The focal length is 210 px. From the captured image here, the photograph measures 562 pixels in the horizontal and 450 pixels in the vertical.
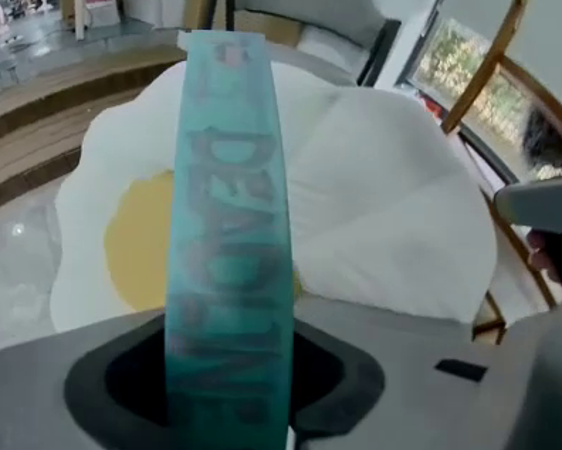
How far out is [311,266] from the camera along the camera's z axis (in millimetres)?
441

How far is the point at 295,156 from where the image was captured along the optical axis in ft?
1.396

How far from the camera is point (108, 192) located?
33.9 centimetres

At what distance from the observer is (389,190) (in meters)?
0.367

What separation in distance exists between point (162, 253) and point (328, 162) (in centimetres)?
34.6

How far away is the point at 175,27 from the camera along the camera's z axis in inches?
34.78

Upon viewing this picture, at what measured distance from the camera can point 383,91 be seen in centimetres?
35.5

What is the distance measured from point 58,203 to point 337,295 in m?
0.614

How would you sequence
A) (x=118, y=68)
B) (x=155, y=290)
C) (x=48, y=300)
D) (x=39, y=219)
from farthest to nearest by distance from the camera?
(x=118, y=68) > (x=39, y=219) > (x=48, y=300) > (x=155, y=290)

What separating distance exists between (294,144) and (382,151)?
163mm

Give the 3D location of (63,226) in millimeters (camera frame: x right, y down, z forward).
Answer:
(-457, 17, 303)

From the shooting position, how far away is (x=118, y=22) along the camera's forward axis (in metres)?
0.846

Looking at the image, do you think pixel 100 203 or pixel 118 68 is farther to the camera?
pixel 118 68

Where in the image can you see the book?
(227, 267)

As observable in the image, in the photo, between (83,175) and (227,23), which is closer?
(83,175)

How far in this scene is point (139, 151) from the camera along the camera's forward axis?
0.368 metres

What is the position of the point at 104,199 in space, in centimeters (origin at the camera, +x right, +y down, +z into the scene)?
(-35.5, -4.6, 33.2)
